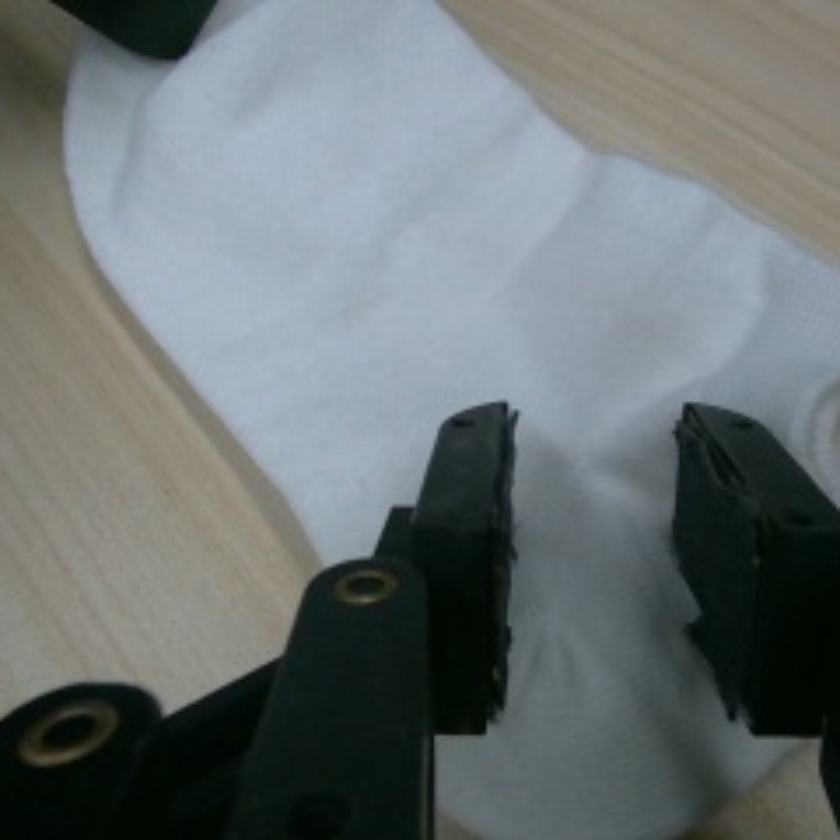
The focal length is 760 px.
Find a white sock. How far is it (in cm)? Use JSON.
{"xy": [386, 264], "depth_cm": 12.5}
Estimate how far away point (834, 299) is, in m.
0.10
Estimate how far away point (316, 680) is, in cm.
5.8
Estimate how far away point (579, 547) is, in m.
0.10
